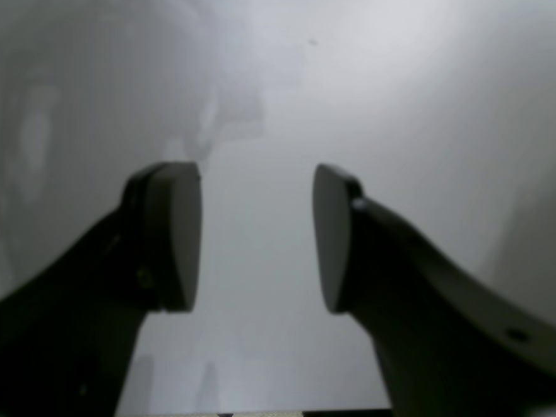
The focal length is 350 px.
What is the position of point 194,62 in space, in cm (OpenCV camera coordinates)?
(-5.7, -9.8, 23.1)

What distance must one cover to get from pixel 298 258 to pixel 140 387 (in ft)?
0.438

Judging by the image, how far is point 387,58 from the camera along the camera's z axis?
0.279 meters

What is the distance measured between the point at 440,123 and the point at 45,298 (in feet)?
1.003

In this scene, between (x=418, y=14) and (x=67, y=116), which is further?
(x=418, y=14)

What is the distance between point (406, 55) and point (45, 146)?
0.892ft

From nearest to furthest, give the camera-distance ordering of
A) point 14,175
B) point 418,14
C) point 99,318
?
1. point 99,318
2. point 14,175
3. point 418,14

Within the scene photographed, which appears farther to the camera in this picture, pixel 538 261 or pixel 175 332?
pixel 538 261

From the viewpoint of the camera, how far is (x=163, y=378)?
0.215 meters

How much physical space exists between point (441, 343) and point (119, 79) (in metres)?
0.229

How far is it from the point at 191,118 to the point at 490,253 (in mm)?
269

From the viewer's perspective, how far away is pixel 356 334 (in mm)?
260

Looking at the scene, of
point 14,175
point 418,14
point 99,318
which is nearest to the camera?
point 99,318

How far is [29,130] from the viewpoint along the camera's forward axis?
0.661 feet

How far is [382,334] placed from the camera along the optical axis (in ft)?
0.267

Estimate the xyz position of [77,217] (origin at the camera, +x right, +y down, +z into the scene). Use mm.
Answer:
(-126, 6, 209)

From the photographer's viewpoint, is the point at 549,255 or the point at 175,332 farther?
the point at 549,255

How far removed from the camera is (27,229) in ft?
0.658

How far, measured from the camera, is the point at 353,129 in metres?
0.267

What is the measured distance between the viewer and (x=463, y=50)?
30.5 cm

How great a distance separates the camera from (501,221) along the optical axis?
1.018 ft

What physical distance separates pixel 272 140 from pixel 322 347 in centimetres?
15.3

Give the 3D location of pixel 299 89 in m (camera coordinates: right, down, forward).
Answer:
(0.015, -0.085, 0.253)
